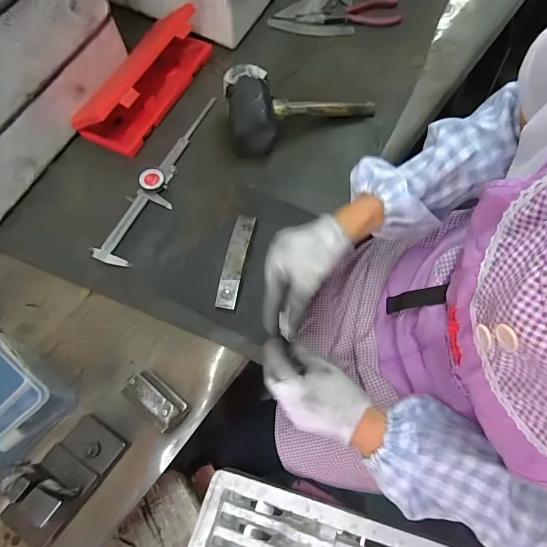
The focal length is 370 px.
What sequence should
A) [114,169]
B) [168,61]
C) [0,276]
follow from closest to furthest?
[0,276]
[114,169]
[168,61]

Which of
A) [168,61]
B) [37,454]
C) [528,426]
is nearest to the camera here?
[528,426]

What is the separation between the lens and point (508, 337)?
22.9cm

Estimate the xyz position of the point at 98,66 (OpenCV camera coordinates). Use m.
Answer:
(-0.265, -0.311, 0.622)

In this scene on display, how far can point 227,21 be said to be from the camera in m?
0.669

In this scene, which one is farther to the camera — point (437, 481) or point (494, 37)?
point (494, 37)

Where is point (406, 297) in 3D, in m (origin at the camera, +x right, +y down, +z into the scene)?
(0.166, 0.032, 0.449)

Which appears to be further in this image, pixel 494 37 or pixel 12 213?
pixel 494 37

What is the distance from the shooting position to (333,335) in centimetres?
63.3

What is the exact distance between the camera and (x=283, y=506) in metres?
0.522

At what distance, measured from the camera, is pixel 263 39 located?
0.720 metres

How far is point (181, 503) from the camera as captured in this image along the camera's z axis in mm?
741

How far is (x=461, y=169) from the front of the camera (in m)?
0.394

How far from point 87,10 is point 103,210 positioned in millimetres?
264

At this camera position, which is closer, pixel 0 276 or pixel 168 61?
pixel 0 276

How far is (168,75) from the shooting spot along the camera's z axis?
2.208 feet

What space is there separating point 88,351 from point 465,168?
50.0 cm

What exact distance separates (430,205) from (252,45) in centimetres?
48.7

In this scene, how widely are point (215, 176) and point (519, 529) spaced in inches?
22.79

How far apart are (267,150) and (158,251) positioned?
0.225 meters

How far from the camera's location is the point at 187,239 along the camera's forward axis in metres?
0.554

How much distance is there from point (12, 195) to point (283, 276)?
16.96 inches

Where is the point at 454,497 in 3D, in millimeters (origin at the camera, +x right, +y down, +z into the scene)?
(176, 219, 327)
